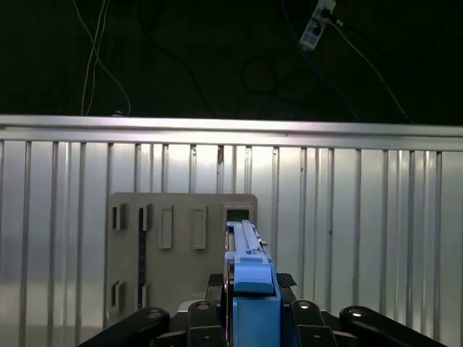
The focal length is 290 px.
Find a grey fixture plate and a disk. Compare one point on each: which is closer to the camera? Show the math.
Grey fixture plate: pixel (181, 246), depth ≈ 40.1 cm
Disk: pixel (249, 253), depth ≈ 15.6 cm
Compare the depths: 15.6 < 40.1
Closer: disk
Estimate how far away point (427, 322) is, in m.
0.408
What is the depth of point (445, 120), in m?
1.261
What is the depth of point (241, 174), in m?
0.414
